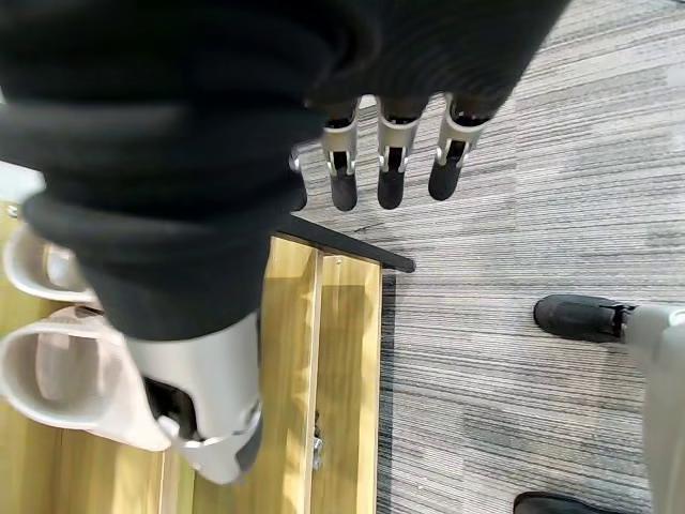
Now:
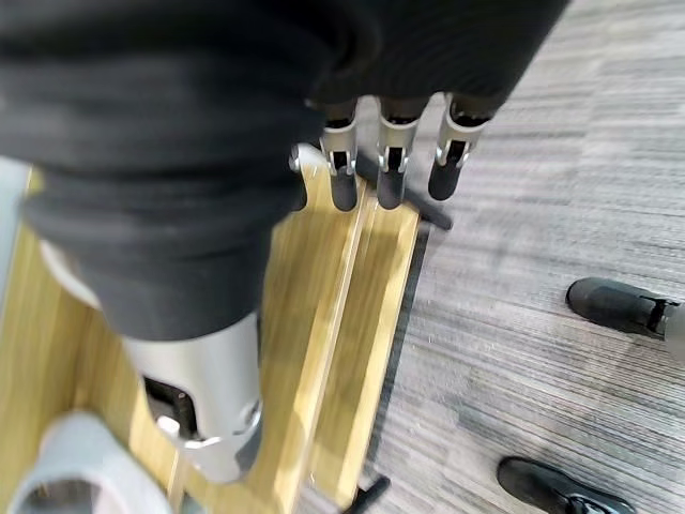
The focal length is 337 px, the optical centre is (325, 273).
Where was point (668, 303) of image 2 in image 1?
[626, 308]
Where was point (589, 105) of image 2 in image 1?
[510, 140]
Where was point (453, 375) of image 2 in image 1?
[447, 417]
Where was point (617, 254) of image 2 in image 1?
[569, 269]
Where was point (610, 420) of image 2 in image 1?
[608, 434]
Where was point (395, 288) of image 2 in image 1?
[371, 338]
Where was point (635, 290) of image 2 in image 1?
[594, 300]
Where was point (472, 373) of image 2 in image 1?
[465, 411]
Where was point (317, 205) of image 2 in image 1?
[276, 276]
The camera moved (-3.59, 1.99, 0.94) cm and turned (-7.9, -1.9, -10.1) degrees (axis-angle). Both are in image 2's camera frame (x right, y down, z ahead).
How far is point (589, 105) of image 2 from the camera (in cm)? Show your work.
In image 1: (510, 140)
Lens distortion: small
Corrected for the turn = (510, 140) rotated by (7.9, 1.9, 10.1) degrees = (563, 119)
Disparity in x = 563 - 589 = -26 px
Pixels from centre = 563 - 325 = 238 px
Depth = (focal length * move right - pixels from centre * move ahead) / disparity = (337 * (-3.59) - 238 * 0.94) / (-26) = (-1209.83 - 223.72) / (-26) = -1433.55 / (-26) = 55.1 cm
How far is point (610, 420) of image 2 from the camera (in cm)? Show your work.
In image 1: (608, 434)
Lens distortion: small
Corrected for the turn = (608, 434) rotated by (7.9, 1.9, 10.1) degrees = (581, 429)
Disparity in x = 581 - 610 = -29 px
Pixels from centre = 581 - 325 = 256 px
Depth = (focal length * move right - pixels from centre * move ahead) / disparity = (337 * (-3.59) - 256 * 0.94) / (-29) = (-1209.83 - 240.64) / (-29) = -1450.47 / (-29) = 50.0 cm
